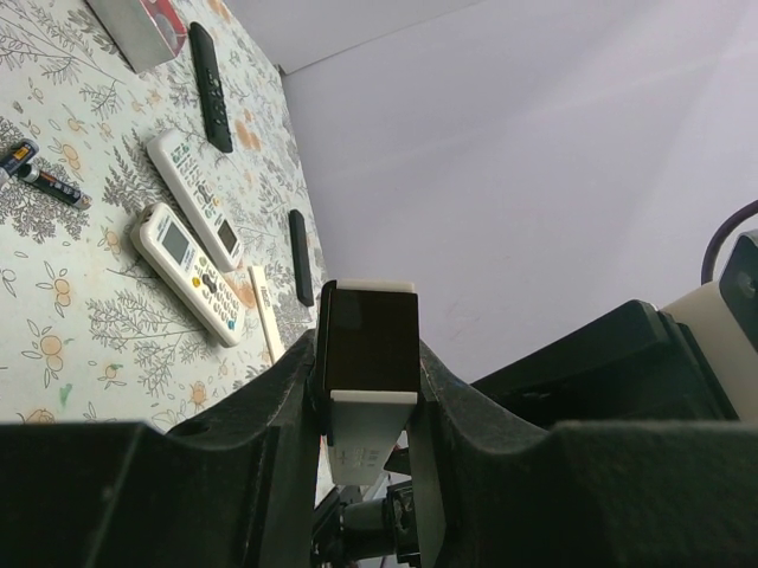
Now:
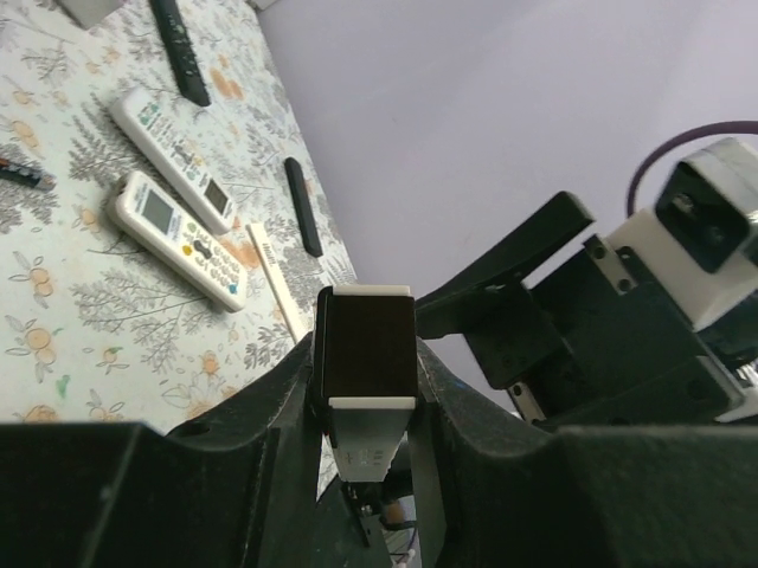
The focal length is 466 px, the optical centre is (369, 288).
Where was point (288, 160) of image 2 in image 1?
[292, 211]
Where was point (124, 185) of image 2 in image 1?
[150, 214]
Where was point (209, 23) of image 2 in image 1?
[240, 80]
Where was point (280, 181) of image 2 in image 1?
[283, 230]
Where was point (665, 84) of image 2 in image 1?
[643, 190]
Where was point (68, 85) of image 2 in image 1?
[113, 119]
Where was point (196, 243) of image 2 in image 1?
[204, 276]
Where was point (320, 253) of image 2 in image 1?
[311, 303]
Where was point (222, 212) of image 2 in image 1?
[230, 251]
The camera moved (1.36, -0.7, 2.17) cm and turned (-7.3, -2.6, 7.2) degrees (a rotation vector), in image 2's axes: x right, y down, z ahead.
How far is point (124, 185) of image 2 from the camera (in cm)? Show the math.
Same point in image 1: (150, 214)
Lens distortion: small
Corrected for the turn = (150, 214) rotated by (7.3, 2.6, -7.2) degrees = (159, 181)
Shift in x = 159 - 124 = 35 px
Pixels from centre = 159 - 369 = -210 px
Depth = (focal length × move right - pixels from centre × move ahead) / shift = (466 × 1.36 - (-210) × 2.17) / 35 = (633.76 - (-455.7)) / 35 = 1089.46 / 35 = 31.1 cm
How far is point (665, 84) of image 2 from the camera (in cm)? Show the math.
Same point in image 1: (643, 190)
Lens distortion: small
Corrected for the turn = (643, 190) rotated by (7.3, 2.6, -7.2) degrees = (665, 84)
Shift in x = 665 - 665 = 0 px, too small to triangulate
Depth ≈ 69.5 cm
